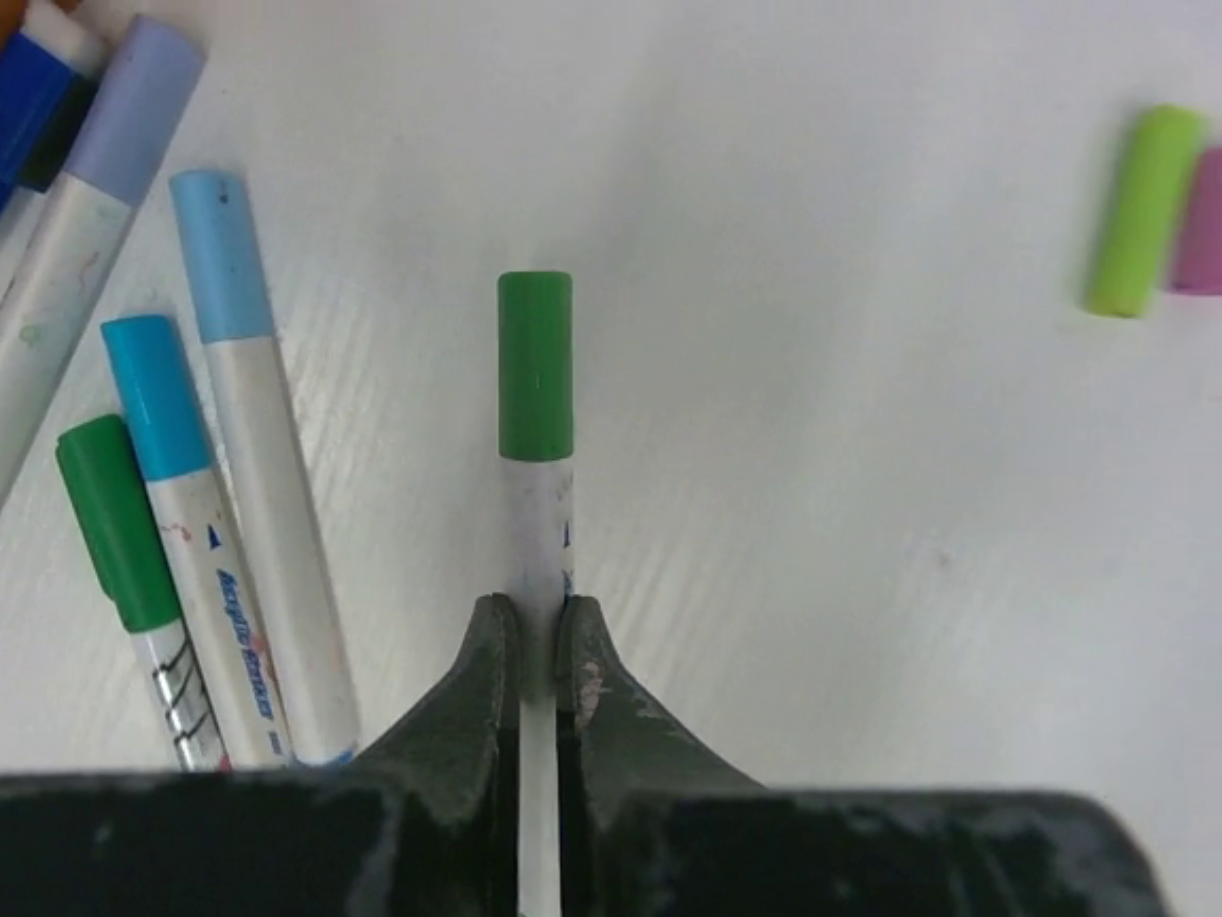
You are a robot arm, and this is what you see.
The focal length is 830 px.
Question: Give me the width of the green cap at 531,298, please. Use centimeters.
Answer: 1.2 cm

Question: Compute the depth of the white marker at 262,446 in camera coordinates. Use centimeters.
Answer: 15.8 cm

Question: farther from camera: the green cap at 531,298 or the green marker at 1153,170?
Answer: the green marker

Question: What is the maximum extent of the green marker at 1153,170 in centimeters?
Answer: 4.3 cm

Question: how long is the thing, the green cap at 531,298
Use centimeters.
Answer: 3.0 cm

Question: What would you say the width of the green marker at 1153,170 is in centimeters?
Answer: 1.5 cm

